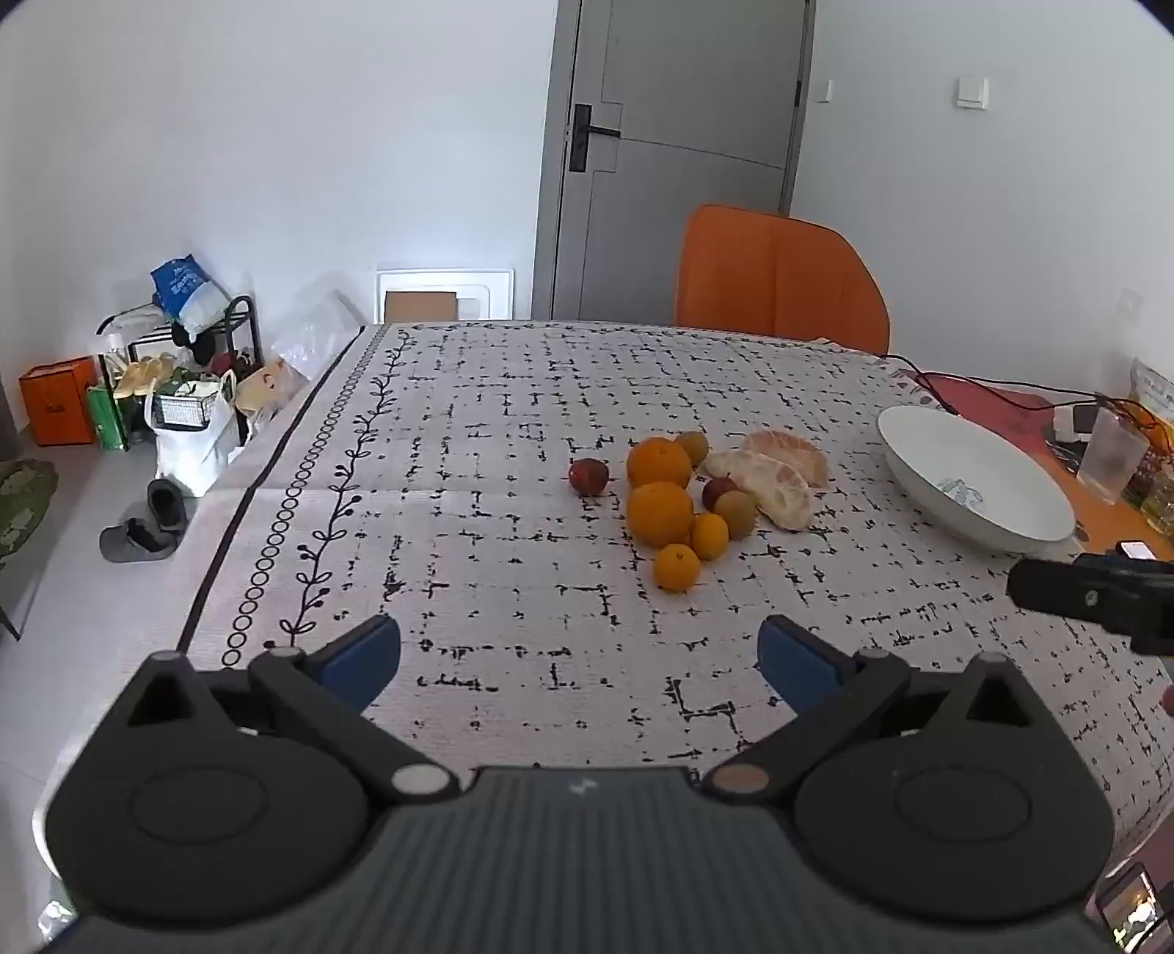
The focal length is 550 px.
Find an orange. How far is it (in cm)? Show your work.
Location: (658, 459)
Endpoints: (626, 461), (690, 462)
Apparent size = √((690 - 626)² + (462 - 461)²) = 64 px
True size ≈ 4.0 cm
Distance = focal length · true size / apparent size = 550 · 4.0 / 64 = 34.4 cm
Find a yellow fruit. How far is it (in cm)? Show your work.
Location: (674, 568)
Endpoints: (659, 585), (693, 551)
Apparent size = √((693 - 659)² + (585 - 551)²) = 48 px
True size ≈ 2.5 cm
Distance = focal length · true size / apparent size = 550 · 2.5 / 48 = 28.6 cm
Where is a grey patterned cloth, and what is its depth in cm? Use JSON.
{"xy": [409, 488], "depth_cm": 33.2}
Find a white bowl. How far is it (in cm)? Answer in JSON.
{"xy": [960, 472], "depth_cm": 41.9}
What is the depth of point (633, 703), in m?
0.223
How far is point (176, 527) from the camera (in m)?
1.302
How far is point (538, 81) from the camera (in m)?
1.356
